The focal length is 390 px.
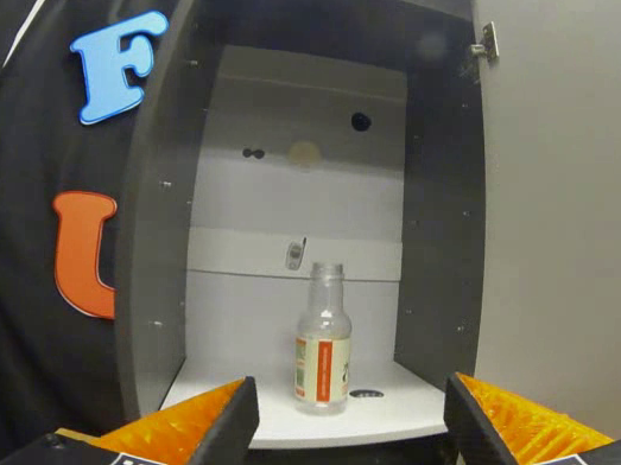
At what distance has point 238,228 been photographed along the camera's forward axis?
22.88 inches

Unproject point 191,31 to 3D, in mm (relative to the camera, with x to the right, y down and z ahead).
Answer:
(-138, -243, 347)

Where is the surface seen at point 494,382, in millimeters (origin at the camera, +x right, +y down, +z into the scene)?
(179, 177, 325)

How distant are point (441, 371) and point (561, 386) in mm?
223

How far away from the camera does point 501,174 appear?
34.7cm

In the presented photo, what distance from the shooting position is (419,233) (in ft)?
1.804

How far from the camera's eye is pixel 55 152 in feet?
2.316

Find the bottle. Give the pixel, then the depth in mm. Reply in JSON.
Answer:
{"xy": [322, 356], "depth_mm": 386}

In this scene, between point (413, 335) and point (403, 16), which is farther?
point (413, 335)

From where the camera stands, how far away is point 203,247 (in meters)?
0.571

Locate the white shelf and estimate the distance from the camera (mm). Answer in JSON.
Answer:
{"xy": [343, 419], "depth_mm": 372}

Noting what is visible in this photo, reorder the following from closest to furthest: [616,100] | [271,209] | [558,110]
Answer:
[616,100] → [558,110] → [271,209]

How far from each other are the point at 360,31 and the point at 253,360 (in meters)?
0.598

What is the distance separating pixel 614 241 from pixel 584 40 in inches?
7.63

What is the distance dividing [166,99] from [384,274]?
0.450 m

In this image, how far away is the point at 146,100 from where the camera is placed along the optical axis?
29.7 centimetres

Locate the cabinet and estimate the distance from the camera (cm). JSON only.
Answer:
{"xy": [165, 177], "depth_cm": 38.2}

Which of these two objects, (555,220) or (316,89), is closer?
(555,220)

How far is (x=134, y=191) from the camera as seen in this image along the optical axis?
292mm

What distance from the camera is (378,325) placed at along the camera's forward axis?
2.023 ft
